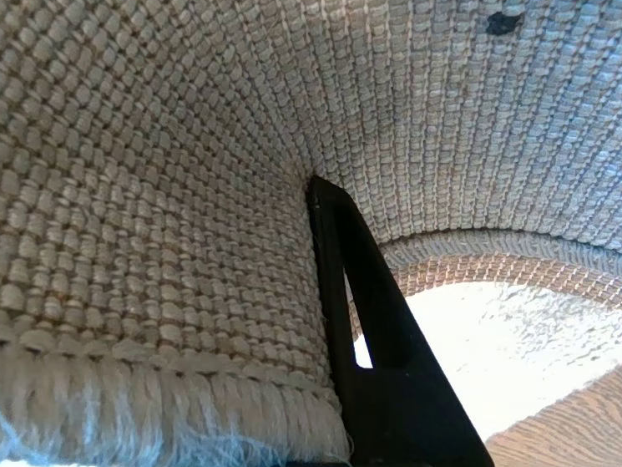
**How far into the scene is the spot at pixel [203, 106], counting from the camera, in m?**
about 0.100 m

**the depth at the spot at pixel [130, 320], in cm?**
about 8.1 cm

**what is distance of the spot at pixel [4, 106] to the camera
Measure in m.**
about 0.067 m

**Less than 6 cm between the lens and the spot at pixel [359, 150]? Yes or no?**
no

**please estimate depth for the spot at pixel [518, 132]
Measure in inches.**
about 5.4 in

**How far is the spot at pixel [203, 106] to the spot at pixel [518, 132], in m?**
about 0.079 m

